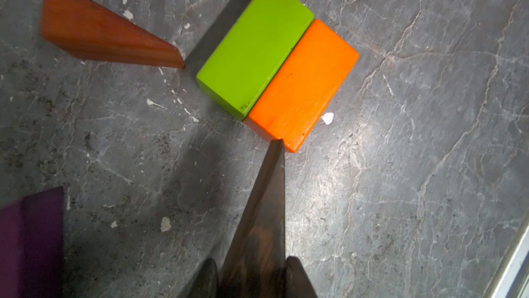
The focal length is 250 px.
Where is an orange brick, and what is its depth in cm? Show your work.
Location: (303, 82)
Opposite edges: (278, 70), (329, 104)
Size in the image = sqrt((329 - 278)^2 + (104 - 70)^2) = 61 px
Actual size ≈ 2.9 cm
Distance from the camera = focal length * actual size / size in the image = 250 * 2.9 / 61 = 11.9 cm
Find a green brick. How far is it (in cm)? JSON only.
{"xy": [256, 43], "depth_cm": 11.9}
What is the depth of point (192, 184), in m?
0.142
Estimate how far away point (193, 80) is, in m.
0.144
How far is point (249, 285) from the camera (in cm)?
7.7
